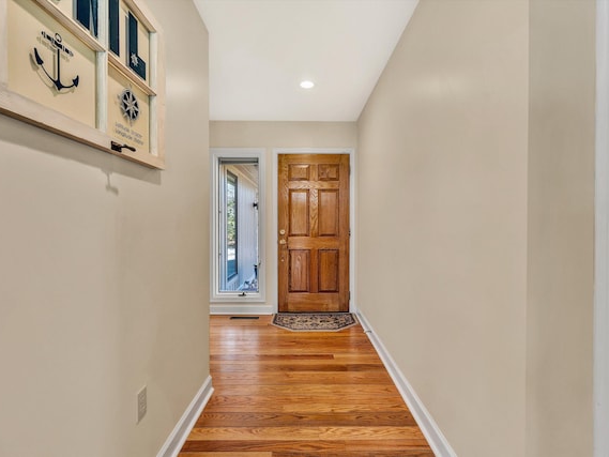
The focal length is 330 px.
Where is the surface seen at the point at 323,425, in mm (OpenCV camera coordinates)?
(109, 1107, 1857)

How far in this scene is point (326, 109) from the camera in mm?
3711

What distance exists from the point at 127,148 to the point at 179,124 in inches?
23.6

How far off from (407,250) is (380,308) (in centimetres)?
96

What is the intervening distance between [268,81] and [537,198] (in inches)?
102

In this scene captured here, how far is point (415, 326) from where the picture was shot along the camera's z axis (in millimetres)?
1950

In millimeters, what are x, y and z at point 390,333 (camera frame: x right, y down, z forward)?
(666, 815, 2557)

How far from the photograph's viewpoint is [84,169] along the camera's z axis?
98 cm

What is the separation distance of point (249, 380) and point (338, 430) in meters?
0.82

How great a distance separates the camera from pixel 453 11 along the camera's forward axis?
4.70 ft

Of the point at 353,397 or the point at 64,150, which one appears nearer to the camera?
the point at 64,150

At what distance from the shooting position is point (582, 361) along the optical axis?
83cm

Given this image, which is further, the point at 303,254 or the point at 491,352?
the point at 303,254

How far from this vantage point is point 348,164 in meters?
4.19

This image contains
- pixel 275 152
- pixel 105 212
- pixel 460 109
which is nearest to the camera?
pixel 105 212

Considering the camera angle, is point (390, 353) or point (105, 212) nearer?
point (105, 212)

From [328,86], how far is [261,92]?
65cm

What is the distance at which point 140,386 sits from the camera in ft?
4.30

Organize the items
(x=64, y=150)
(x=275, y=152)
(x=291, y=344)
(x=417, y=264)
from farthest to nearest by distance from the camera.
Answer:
1. (x=275, y=152)
2. (x=291, y=344)
3. (x=417, y=264)
4. (x=64, y=150)

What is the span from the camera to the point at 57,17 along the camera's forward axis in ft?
2.79

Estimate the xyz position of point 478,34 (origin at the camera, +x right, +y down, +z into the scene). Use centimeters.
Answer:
(65, -72, 122)

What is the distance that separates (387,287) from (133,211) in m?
1.99

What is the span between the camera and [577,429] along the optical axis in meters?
0.84
